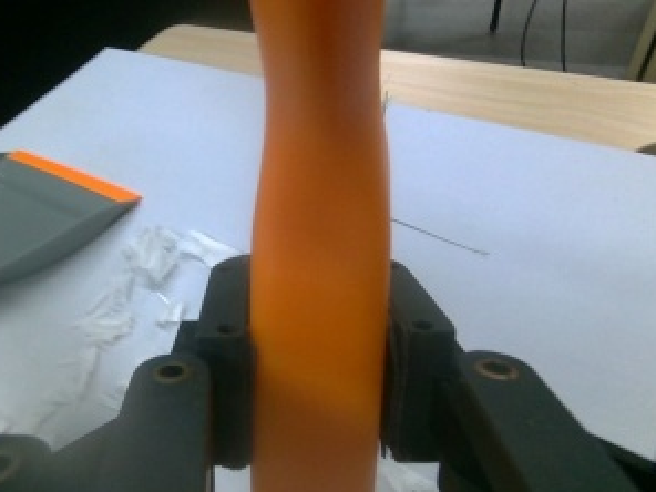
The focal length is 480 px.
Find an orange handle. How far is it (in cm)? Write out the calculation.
Position in the image: (322, 207)
Edges: (251, 265), (388, 265)
Span in pixels = 388 - 251 = 137 px
True span ≈ 2.3 cm
Distance from the camera = focal length · true span / span in pixels = 480 · 2.3 / 137 = 8.1 cm
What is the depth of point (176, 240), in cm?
33.1
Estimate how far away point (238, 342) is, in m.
0.077
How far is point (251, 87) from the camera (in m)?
0.431
